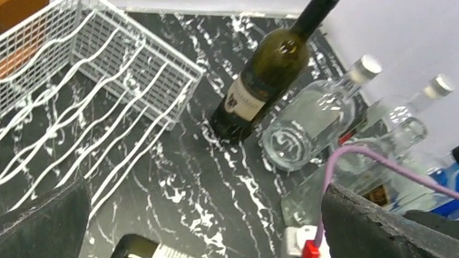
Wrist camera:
The bottle @ (273,69) sideways from the fingers: how far in centimetres? -> 9.1 cm to the right
